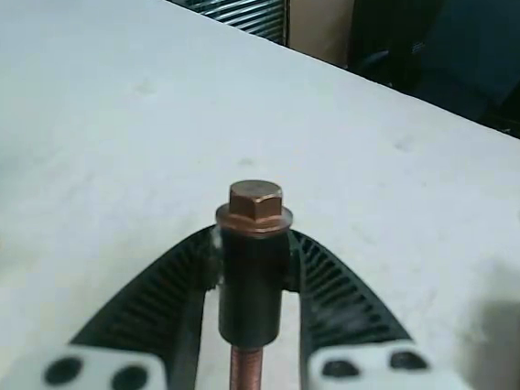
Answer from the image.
<question>The black sleeve at [254, 289] — how wide is it in reality?</question>
<answer>1.8 cm</answer>
<question>Between the copper bolt at [255, 203] and the black sleeve at [254, 289], what's the distance?
1) 1.2 cm 2) 2.6 cm</question>
<answer>2) 2.6 cm</answer>
